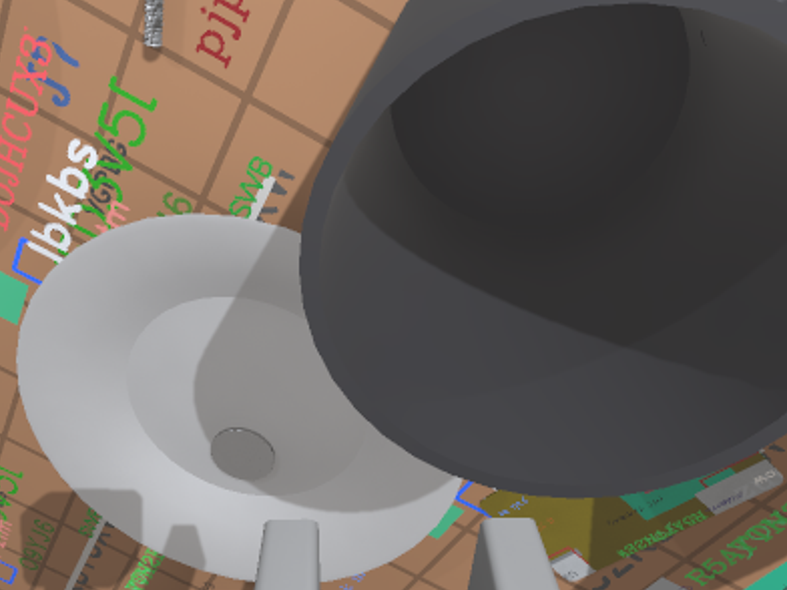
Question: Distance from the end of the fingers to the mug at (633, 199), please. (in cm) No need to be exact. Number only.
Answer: 13

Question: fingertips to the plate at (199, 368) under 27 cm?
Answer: Yes

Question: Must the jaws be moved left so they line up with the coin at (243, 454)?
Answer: Yes

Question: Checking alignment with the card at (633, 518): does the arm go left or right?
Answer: right

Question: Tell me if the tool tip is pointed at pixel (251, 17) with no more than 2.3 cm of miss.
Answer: No

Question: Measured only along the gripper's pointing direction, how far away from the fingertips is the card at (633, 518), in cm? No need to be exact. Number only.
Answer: 10

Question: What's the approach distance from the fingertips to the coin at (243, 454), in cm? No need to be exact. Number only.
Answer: 12

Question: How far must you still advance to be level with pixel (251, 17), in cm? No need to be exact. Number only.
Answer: 14

